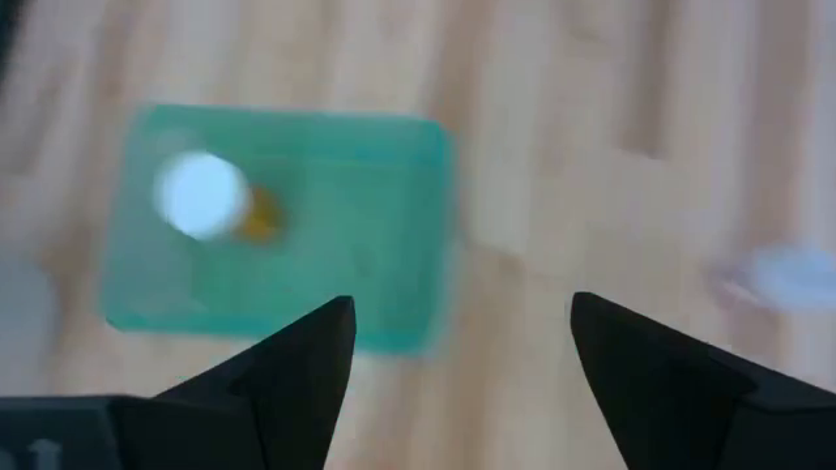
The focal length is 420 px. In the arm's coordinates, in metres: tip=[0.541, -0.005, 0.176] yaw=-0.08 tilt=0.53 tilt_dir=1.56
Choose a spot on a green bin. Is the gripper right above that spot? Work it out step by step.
Green bin: pixel (282, 229)
Going straight down, the gripper lands at: (449, 315)
Error right in the picture ~ -0.114 m
Error up in the picture ~ 0.060 m
Picture right, in the arm's axes = (cos(yaw), sin(yaw)) = (cos(-0.08), sin(-0.08)) = (0.997, -0.080)
Picture up, in the arm's axes = (-sin(yaw), cos(yaw)) = (0.080, 0.997)
Move = error right * picture right + error up * picture up = -0.114 * (0.997, -0.080) + 0.060 * (0.080, 0.997) = (-0.109, 0.069) m
Target = tip + move = (0.541, -0.005) + (-0.109, 0.069) = (0.432, 0.064) m
Distance to move = sqrt((-0.109)**2 + 0.069**2) = 0.129 m
Lined up (within 0.02 m)? 0.129 >= 0.02, so no
